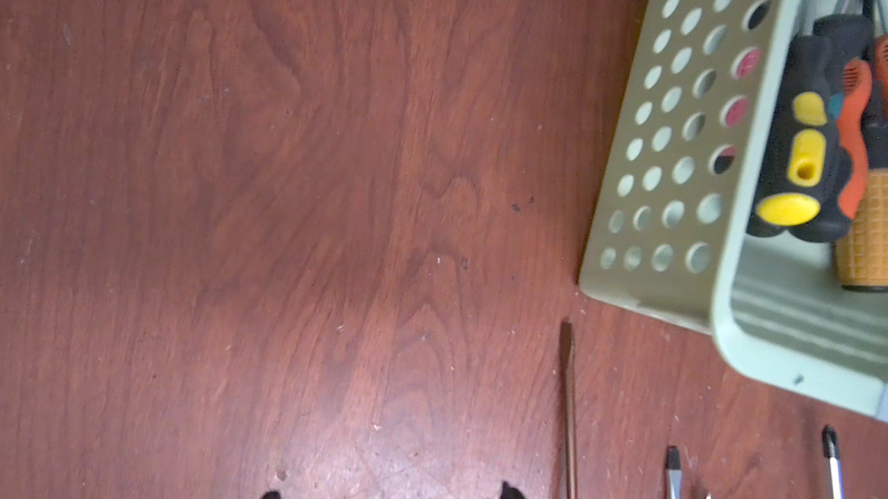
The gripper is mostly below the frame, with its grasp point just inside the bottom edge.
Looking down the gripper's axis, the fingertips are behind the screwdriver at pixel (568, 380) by 0.090 metres.
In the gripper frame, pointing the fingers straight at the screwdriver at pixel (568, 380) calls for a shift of 0.079 metres right and 0.050 metres down.
